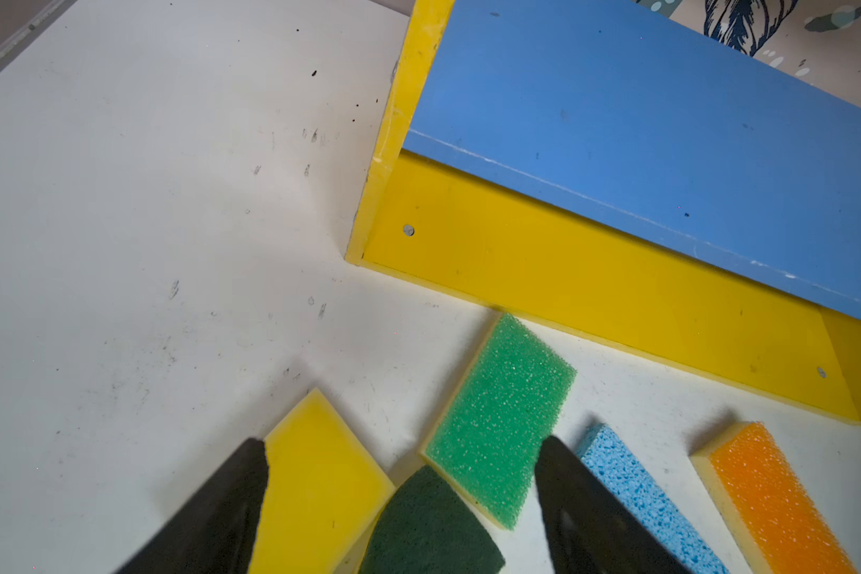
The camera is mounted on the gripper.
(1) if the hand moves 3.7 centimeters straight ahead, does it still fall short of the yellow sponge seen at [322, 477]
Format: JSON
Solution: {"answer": true}
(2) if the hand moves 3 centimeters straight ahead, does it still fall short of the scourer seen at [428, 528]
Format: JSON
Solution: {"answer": true}
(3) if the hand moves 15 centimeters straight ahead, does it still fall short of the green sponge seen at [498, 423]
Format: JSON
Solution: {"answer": false}
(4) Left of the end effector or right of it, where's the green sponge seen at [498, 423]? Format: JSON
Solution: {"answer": "right"}
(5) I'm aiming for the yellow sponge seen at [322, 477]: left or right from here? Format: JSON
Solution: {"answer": "left"}
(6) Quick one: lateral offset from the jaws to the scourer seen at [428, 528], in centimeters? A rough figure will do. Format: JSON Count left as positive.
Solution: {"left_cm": -2}
